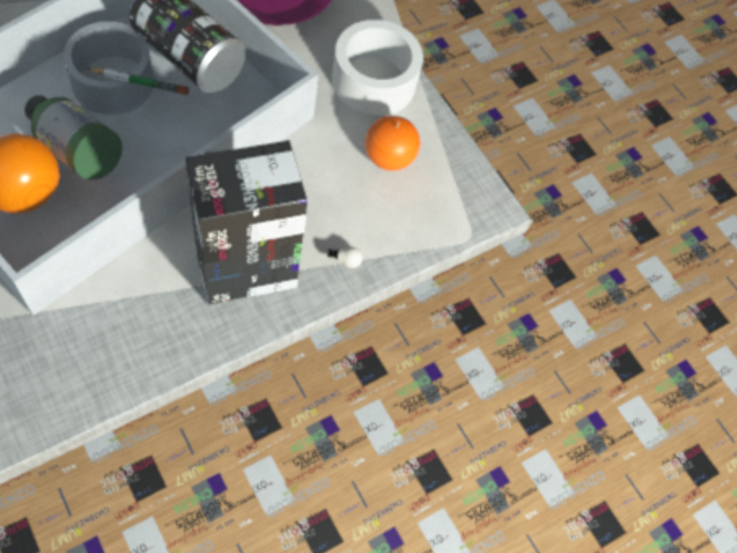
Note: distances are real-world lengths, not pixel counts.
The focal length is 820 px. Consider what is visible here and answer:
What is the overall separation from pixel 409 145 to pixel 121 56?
14.02 inches

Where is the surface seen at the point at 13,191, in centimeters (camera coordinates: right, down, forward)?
(-34.6, -8.3, 78.4)

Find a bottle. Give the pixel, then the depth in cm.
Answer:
(74, 135), 80.0 cm

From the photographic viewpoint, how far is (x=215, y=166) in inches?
27.57

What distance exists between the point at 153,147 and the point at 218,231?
0.249 m

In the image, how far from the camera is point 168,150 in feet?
2.953

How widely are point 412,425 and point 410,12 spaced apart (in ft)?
3.446

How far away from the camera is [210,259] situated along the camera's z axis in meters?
0.742

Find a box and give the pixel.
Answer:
(248, 220)

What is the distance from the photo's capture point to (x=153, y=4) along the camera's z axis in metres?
0.857

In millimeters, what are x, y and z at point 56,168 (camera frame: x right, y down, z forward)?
(-316, -110, 817)

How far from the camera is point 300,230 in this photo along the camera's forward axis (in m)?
0.741

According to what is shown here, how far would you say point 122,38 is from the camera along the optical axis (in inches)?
36.17

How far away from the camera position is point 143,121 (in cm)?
91.3

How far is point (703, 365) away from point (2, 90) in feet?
4.650

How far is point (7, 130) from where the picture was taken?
88.4 cm
